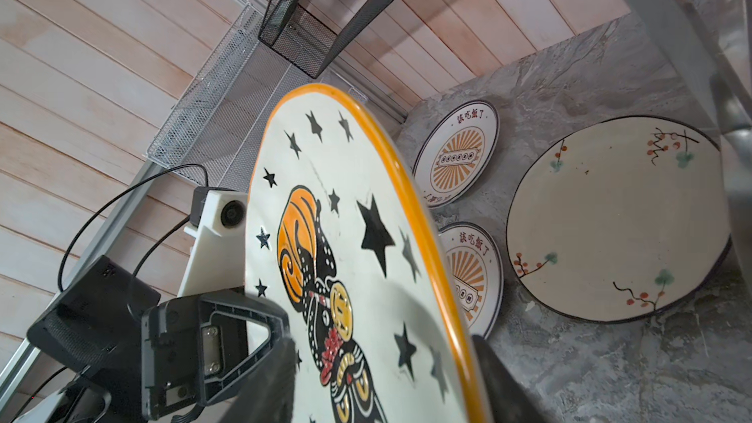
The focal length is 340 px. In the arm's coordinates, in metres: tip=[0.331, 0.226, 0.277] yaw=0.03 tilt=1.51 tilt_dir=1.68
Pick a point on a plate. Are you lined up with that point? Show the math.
Plate: pixel (618, 229)
Spot straight below the gripper: (391, 363)
Offset right in the picture ≈ 0.045 m
Offset up in the picture ≈ 0.175 m
Picture right, in the arm's axes = (cos(yaw), sin(yaw)) = (cos(0.03), sin(0.03)) = (1.000, 0.030)
Picture up, in the arm's axes = (-sin(yaw), cos(yaw)) = (-0.030, 1.000)
Move = offset right × picture right + offset up × picture up = 0.045 × (1.000, 0.030) + 0.175 × (-0.030, 1.000) = (0.040, 0.176) m
New position = tip + move = (0.331, 0.226) + (0.040, 0.176) = (0.371, 0.402) m
Distance to move = √(0.040² + 0.176²) = 0.180 m
Lined up (within 0.02 m)? 0.180 ≥ 0.02, so no
